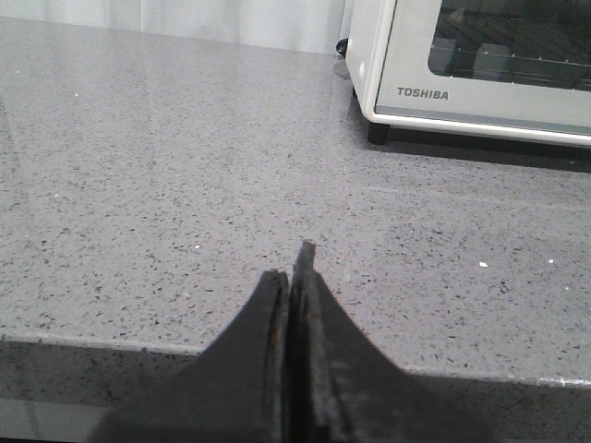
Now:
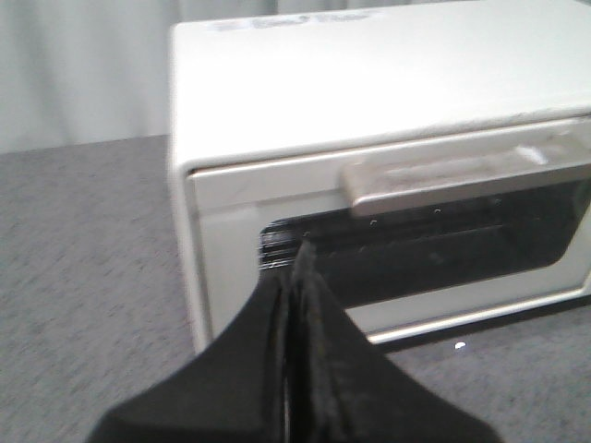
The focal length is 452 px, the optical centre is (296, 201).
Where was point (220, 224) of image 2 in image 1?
out of view
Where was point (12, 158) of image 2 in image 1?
[192, 40]
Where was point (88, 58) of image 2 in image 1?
out of view
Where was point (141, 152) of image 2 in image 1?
[293, 56]
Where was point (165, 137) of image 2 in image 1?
[313, 54]
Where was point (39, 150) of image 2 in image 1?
[213, 41]
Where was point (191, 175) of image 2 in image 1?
out of view
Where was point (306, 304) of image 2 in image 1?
on the gripper
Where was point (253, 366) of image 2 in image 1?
on the gripper
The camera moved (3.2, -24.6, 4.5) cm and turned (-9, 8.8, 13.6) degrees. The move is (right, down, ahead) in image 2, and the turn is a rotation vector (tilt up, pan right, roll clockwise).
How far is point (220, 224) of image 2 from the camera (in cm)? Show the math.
Match in image 1: out of view, so can't triangulate
Depth ~ 24.8 cm
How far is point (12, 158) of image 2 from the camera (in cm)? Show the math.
Match in image 1: (192, 40)
Lens distortion: small
With the camera's turn undone = (192, 40) rotated by (9, -8.8, -13.6) degrees = (56, -15)
Shift in y = -15 - 158 = -173 px
Pixels from centre = -15 - 201 = -216 px
Depth = (focal length * move down - pixels from centre * move ahead) / shift = (452 * (-24.6) - (-216) * 4.5) / (-173) = (-11119.2 - (-972)) / (-173) = -10147.2 / (-173) = 58.7 cm
